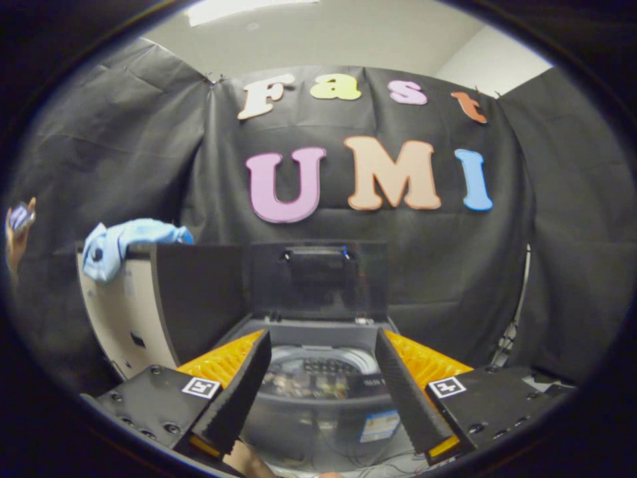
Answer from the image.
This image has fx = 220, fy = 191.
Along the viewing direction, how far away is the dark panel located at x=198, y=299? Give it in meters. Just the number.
0.335

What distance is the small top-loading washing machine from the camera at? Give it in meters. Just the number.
0.228

